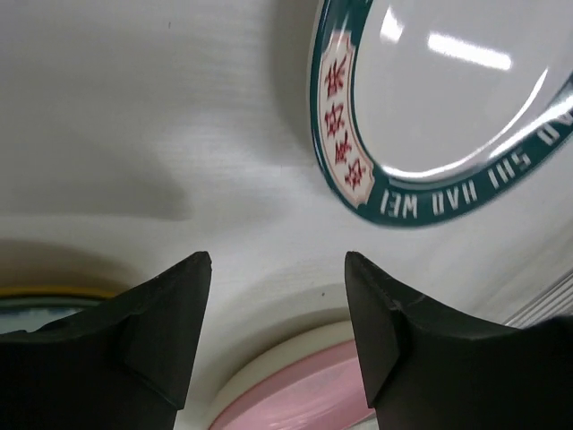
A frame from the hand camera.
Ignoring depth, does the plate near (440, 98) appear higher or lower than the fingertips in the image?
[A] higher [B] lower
[A]
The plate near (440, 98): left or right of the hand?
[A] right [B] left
[A]
